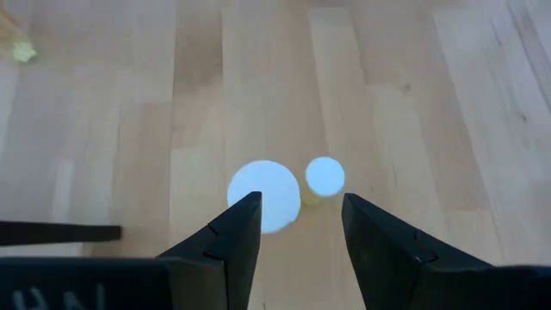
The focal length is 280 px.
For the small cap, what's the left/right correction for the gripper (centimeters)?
right 2.1 cm
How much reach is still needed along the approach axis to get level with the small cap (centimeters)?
7.2 cm
